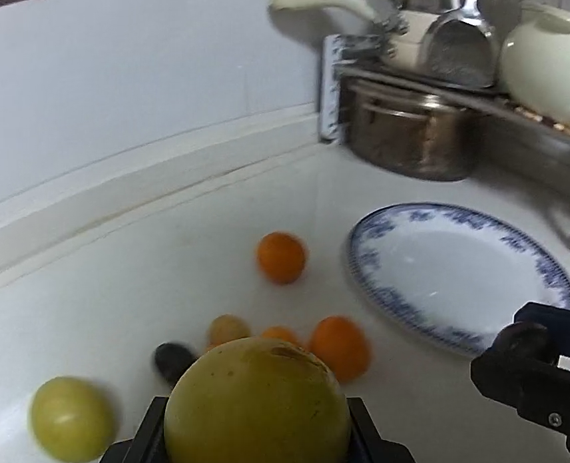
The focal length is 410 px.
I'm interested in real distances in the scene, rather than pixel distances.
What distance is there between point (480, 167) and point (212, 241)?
1.432ft

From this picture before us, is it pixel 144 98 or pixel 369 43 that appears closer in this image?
pixel 144 98

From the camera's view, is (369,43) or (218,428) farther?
(369,43)

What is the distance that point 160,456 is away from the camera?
0.081m

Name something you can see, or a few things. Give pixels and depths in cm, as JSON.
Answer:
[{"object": "metal rack", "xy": [493, 103], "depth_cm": 41.1}, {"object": "large yellow-green fruit", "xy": [257, 428], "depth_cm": 7.6}, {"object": "cream ceramic pot", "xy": [560, 70], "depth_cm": 32.8}, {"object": "steel pot", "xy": [407, 136], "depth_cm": 48.8}]

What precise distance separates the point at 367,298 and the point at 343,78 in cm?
34.6

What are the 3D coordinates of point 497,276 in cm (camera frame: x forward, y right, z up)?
(33.6, 19.3, -3.4)

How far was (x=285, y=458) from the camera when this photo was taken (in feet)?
0.246

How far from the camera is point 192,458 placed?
76 mm

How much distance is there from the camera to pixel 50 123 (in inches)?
13.09

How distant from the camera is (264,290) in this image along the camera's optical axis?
31.2 cm

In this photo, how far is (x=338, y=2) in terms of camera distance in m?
0.442

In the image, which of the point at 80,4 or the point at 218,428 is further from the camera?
the point at 80,4

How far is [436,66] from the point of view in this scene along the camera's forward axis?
1.450 feet

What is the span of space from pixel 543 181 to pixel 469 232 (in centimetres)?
29.0

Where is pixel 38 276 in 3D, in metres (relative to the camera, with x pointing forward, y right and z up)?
(0.321, -0.221, -0.033)

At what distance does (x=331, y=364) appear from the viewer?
22.3 cm

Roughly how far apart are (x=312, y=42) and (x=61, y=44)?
1.117 ft
